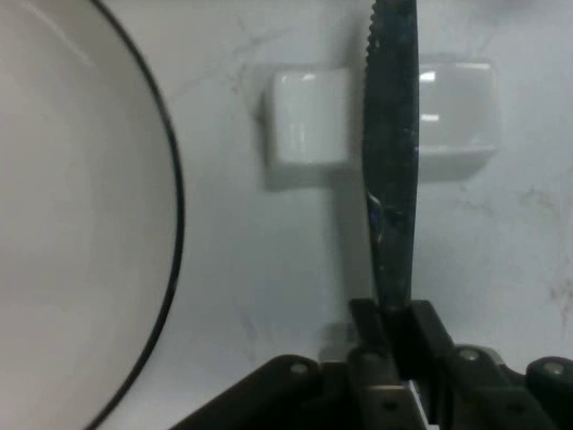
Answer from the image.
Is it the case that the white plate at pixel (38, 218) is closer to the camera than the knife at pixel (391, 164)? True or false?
false
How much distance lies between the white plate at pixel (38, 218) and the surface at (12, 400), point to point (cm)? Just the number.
6
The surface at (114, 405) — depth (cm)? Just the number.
19
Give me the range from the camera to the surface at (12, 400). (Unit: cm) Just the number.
20
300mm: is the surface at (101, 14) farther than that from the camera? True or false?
false
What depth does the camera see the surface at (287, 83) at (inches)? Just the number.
8
